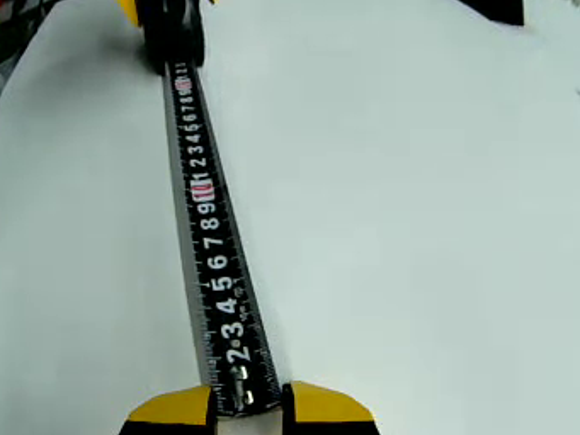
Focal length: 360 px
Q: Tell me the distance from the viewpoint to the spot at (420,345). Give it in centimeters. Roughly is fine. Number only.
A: 14
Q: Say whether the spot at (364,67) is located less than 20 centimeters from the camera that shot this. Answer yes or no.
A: No.
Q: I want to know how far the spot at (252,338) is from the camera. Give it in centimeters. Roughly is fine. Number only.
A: 13
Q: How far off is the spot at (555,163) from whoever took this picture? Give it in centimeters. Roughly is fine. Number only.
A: 21
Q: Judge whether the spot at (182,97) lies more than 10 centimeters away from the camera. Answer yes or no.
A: Yes.
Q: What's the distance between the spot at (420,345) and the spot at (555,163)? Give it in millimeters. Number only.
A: 180
